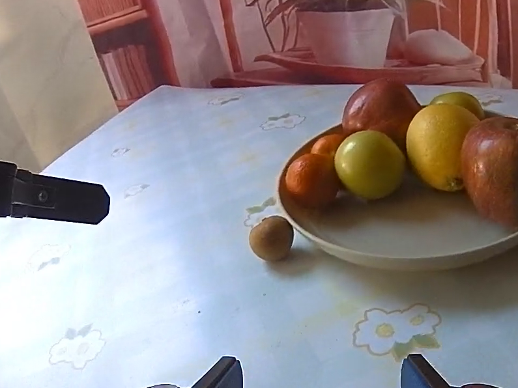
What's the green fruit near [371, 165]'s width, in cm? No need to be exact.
I'd put it at 5 centimeters.
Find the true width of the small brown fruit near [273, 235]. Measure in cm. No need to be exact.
Roughly 3 centimeters.
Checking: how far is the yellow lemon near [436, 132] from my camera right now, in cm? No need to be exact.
Depth: 30 centimeters.
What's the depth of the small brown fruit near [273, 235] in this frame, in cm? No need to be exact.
Around 30 centimeters.
